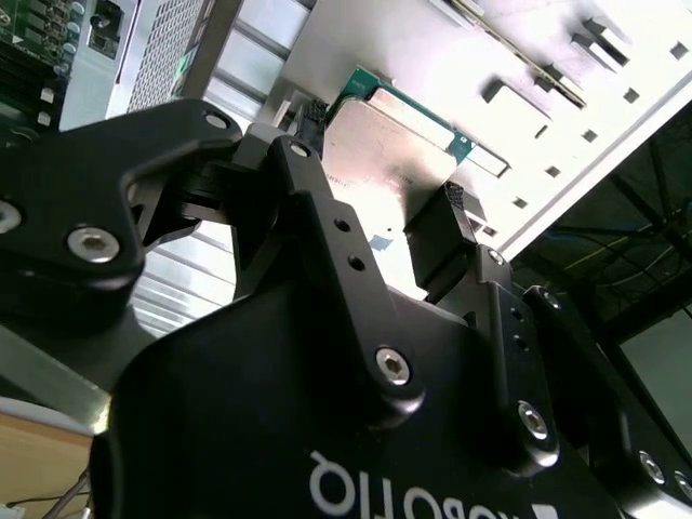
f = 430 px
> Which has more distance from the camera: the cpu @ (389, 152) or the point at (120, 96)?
The point at (120, 96)
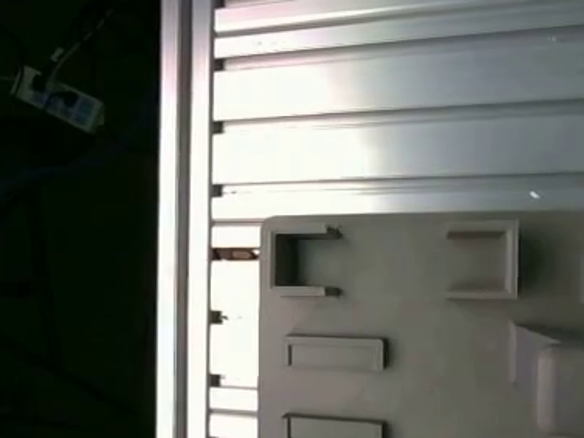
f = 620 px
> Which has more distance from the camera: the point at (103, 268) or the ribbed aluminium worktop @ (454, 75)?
The point at (103, 268)
